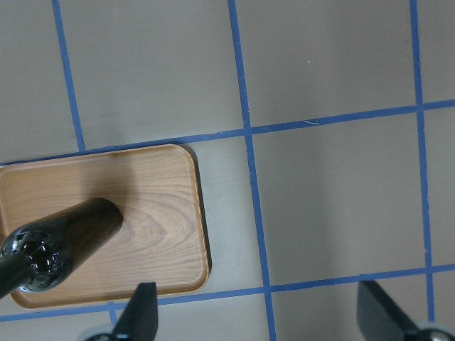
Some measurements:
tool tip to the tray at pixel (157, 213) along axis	12.9 inches.
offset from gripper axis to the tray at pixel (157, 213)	4.8 inches left and 1.6 inches down.
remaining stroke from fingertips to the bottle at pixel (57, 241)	6.4 inches.
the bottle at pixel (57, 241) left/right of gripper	Left.
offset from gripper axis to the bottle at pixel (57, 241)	7.3 inches left and 1.2 inches down.
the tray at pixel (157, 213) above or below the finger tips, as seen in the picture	Above.
